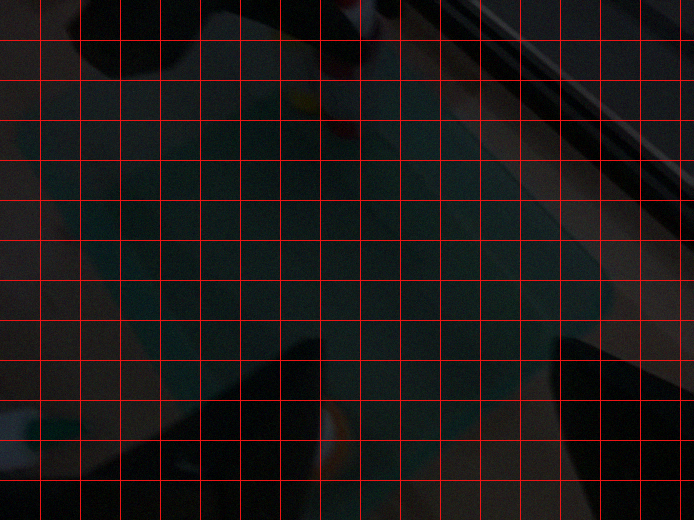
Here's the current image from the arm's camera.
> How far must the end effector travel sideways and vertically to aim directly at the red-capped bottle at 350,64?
3.6 cm left, then 6.1 cm up
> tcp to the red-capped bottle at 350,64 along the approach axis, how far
around 17.8 cm
